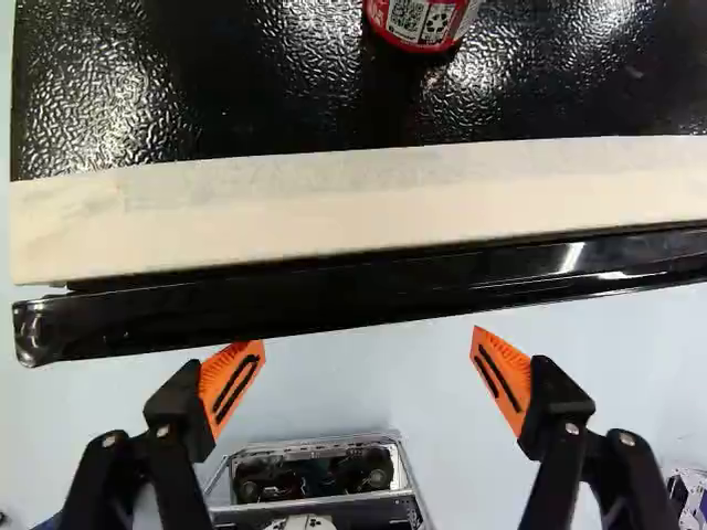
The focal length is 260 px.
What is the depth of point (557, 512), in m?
0.08
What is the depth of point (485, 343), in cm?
15.9
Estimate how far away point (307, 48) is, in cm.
13.6
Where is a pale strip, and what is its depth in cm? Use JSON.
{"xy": [172, 215], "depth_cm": 12.3}
